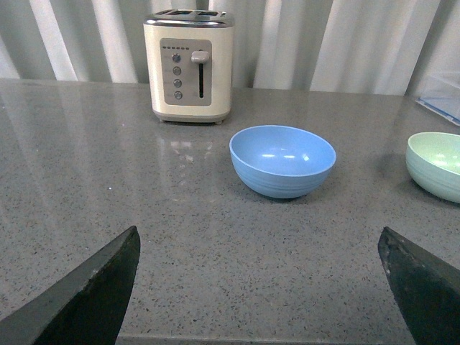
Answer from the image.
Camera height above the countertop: 0.222 m
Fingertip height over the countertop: 0.149 m
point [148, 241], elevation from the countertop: 0.000 m
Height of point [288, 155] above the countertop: 0.017 m
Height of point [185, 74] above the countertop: 0.101 m
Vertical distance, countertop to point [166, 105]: 0.045 m
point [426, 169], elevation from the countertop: 0.043 m
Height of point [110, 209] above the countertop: 0.000 m
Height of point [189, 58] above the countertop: 0.127 m
